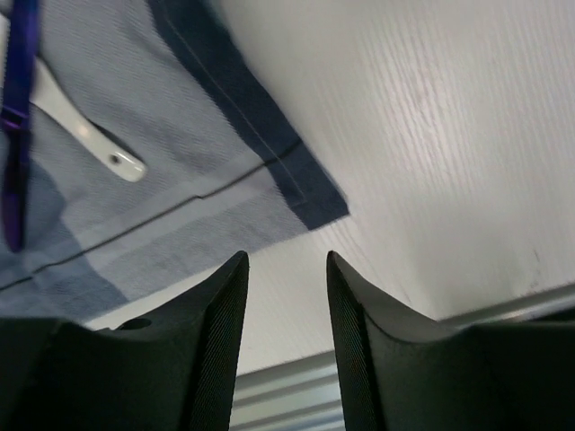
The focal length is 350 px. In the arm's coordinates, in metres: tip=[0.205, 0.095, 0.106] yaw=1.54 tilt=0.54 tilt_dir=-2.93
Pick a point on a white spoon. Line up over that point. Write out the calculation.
White spoon: at (48, 96)
Spot straight below the gripper: (309, 194)
Offset right in the picture ≈ -0.164 m
Offset up in the picture ≈ 0.063 m
Picture right, in the arm's axes = (cos(yaw), sin(yaw)) = (cos(1.54), sin(1.54)) = (0.031, 1.000)
Picture up, in the arm's axes = (-sin(yaw), cos(yaw)) = (-1.000, 0.031)
Move = offset right × picture right + offset up × picture up = -0.164 × (0.031, 1.000) + 0.063 × (-1.000, 0.031) = (-0.068, -0.162) m
New position = tip + move = (0.205, 0.095) + (-0.068, -0.162) = (0.137, -0.067) m
Distance to move = √((-0.068)² + (-0.162)²) = 0.176 m
Lined up to begin with (within 0.02 m)? 0.176 ≥ 0.02, so no
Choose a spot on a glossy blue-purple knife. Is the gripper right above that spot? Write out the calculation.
Glossy blue-purple knife: at (24, 22)
Spot straight below the gripper: (309, 194)
Offset right in the picture ≈ -0.162 m
Offset up in the picture ≈ 0.103 m
Picture right, in the arm's axes = (cos(yaw), sin(yaw)) = (cos(1.54), sin(1.54)) = (0.031, 1.000)
Picture up, in the arm's axes = (-sin(yaw), cos(yaw)) = (-1.000, 0.031)
Move = offset right × picture right + offset up × picture up = -0.162 × (0.031, 1.000) + 0.103 × (-1.000, 0.031) = (-0.108, -0.159) m
New position = tip + move = (0.205, 0.095) + (-0.108, -0.159) = (0.097, -0.064) m
Distance to move = √((-0.108)² + (-0.159)²) = 0.192 m
Lined up (within 0.02 m)? 0.192 ≥ 0.02, so no
